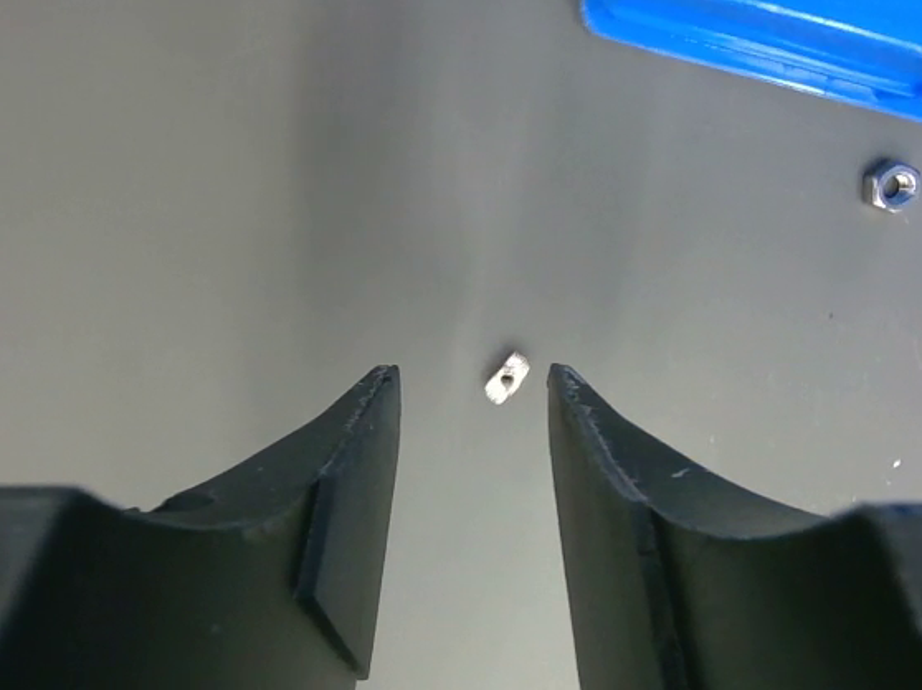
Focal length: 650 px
### Would turning the camera left swing it toward or away from the nut at pixel (891, 182)?
[A] away from
[B] toward
A

### If a perception system reported the nut at pixel (891, 182)'s side relative to the gripper in the camera view without error, which side would it report, right or left?
[A] left
[B] right
B

